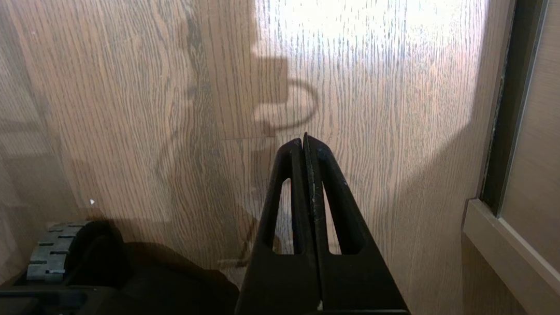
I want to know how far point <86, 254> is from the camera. Estimated at 45.4 centimetres.
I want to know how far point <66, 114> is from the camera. Estimated at 46.4 centimetres.
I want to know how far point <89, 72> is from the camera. Estimated at 44.2 centimetres.
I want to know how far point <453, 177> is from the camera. Estimated at 50.3 centimetres.
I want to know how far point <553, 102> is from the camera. Estimated at 34.1 centimetres.
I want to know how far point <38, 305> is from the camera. Estimated at 34.7 centimetres.
